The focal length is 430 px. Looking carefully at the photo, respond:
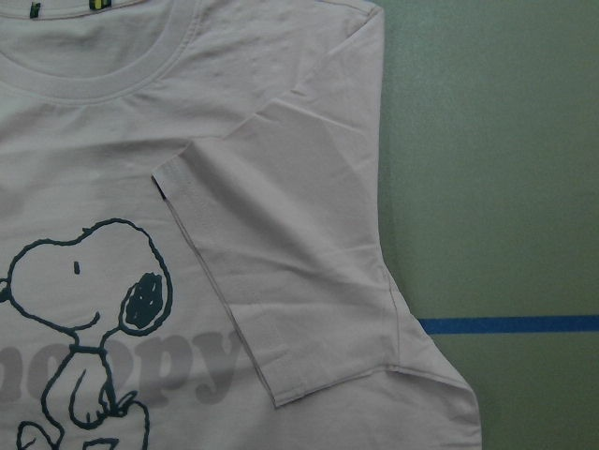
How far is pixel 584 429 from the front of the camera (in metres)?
0.26

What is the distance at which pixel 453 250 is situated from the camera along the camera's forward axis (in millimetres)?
280

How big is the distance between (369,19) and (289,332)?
0.729 feet

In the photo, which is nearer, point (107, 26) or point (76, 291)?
point (76, 291)

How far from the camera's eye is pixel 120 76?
0.31 meters

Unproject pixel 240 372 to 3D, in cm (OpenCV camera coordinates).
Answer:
(-3.8, 9.5, 27.5)

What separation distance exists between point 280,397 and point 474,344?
0.414 ft

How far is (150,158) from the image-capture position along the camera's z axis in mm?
299

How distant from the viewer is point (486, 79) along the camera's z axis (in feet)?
0.97

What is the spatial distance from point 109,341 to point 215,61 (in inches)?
8.02

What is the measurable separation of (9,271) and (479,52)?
13.96 inches

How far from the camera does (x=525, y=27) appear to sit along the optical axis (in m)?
0.30

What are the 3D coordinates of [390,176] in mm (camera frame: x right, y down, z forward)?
(60, -31, 290)

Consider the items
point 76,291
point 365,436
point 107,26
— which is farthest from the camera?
point 107,26

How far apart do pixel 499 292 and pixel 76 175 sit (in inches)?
11.54

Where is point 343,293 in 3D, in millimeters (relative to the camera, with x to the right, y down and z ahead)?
(27, 45, 276)

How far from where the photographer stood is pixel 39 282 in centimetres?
29.0

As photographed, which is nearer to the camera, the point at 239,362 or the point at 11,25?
the point at 239,362

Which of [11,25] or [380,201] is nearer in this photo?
[380,201]

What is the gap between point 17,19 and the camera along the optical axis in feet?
1.05

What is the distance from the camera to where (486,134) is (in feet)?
0.95

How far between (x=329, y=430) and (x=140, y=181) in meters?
0.20

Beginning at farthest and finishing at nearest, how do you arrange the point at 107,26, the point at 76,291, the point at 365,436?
the point at 107,26 > the point at 76,291 > the point at 365,436
